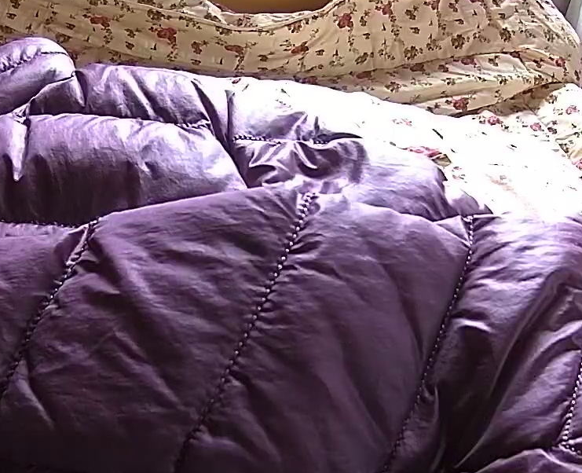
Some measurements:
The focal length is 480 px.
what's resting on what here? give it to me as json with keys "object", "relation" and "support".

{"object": "quilted purple item", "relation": "on", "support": "floral fabric"}

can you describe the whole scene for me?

a puffy, shiny purple item with stitched seams fills most of the view, and it looks like a padded jacket. behind it there's rumpled cream fabric with small red flowers, like bedding. bright light washes out part of the fabric on the right.

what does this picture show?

a shiny quilted purple item, which looks like a puffer jacket, lying on cream fabric with a floral print.

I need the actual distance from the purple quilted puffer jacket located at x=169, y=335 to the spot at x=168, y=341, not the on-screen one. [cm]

0.1

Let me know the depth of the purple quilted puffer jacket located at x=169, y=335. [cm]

8.6

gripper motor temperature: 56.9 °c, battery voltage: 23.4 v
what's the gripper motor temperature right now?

the gripper motor is at 56.9 °c.

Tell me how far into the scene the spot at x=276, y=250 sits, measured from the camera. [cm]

9.7

